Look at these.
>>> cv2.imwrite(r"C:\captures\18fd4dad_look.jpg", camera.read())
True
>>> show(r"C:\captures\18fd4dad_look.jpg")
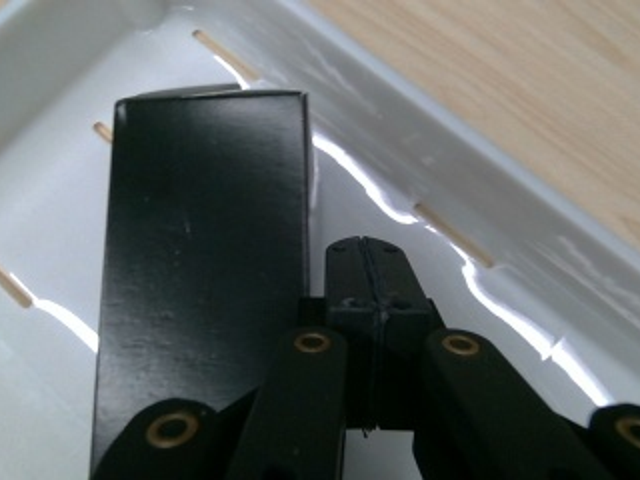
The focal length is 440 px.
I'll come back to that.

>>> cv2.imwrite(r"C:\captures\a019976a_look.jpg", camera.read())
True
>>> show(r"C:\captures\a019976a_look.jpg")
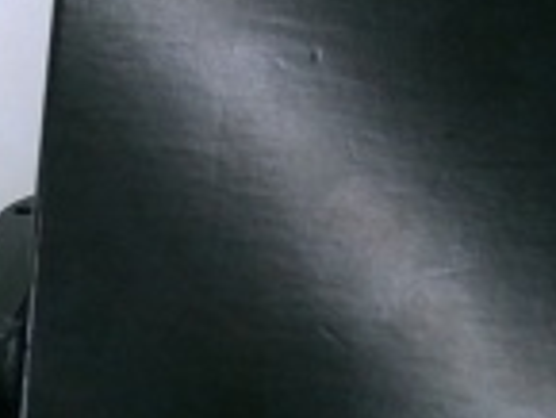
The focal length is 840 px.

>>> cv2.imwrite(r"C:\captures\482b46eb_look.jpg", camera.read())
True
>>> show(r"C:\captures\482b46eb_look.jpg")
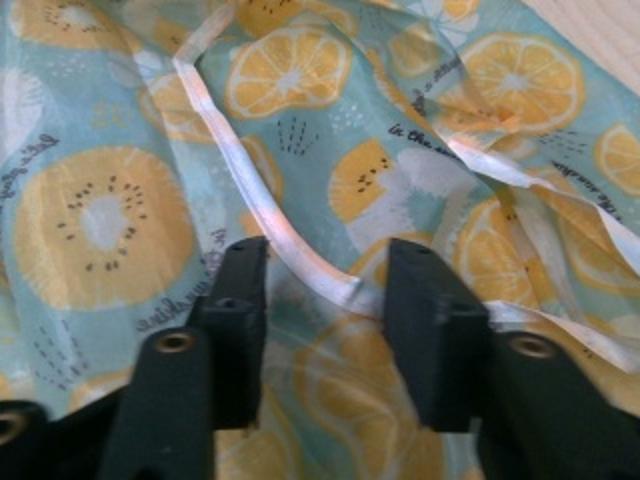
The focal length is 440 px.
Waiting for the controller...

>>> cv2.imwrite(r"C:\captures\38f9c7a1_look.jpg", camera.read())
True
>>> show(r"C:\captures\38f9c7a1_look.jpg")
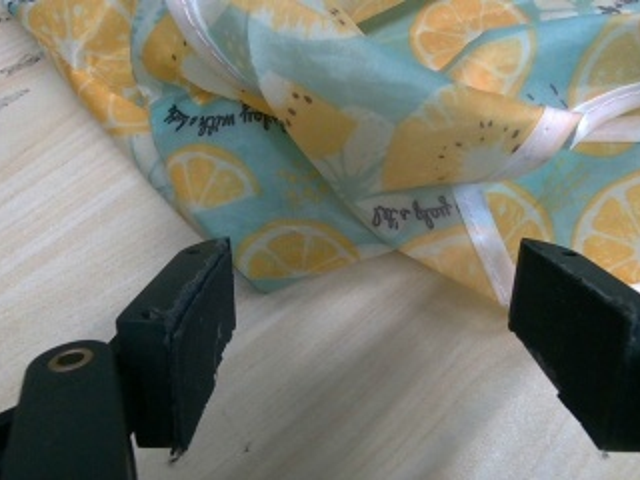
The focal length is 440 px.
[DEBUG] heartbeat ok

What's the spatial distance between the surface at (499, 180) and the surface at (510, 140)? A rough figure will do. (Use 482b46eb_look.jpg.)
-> 21 mm.
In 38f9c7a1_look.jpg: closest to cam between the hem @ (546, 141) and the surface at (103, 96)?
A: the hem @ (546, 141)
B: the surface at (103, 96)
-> A
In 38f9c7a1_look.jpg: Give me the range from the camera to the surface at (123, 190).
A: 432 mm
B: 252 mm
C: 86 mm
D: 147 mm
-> D
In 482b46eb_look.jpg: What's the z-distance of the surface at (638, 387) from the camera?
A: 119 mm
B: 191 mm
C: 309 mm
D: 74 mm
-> A
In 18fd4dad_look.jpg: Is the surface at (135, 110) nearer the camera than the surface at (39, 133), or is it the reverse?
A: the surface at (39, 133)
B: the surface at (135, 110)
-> B
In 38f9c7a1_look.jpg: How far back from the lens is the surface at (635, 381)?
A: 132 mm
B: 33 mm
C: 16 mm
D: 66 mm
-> D
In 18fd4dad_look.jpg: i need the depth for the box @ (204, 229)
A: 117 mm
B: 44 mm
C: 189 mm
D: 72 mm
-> A
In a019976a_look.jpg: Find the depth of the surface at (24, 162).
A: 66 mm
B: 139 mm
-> B
